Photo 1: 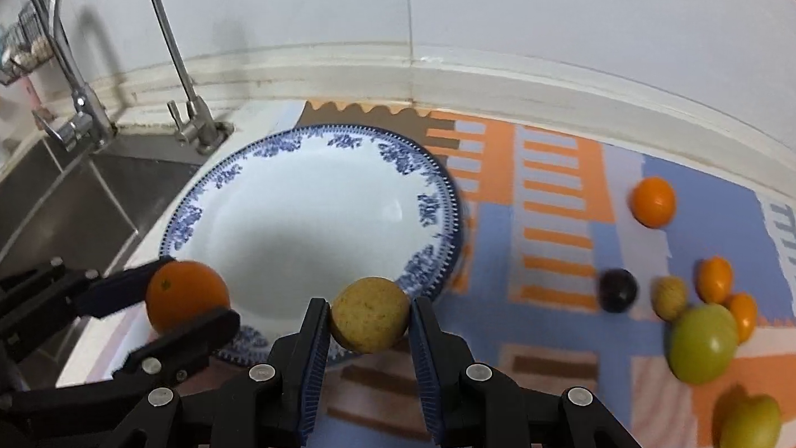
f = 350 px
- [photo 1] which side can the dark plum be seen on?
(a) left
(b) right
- b
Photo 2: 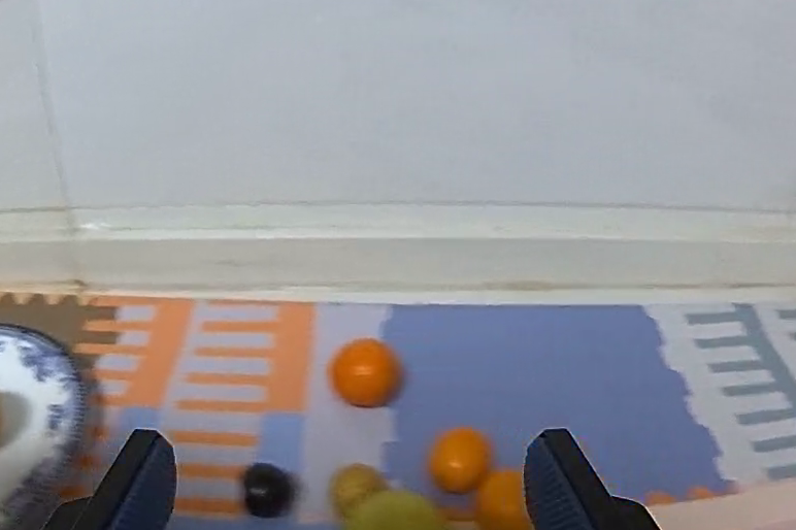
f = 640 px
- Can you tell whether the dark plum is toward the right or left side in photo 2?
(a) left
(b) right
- a
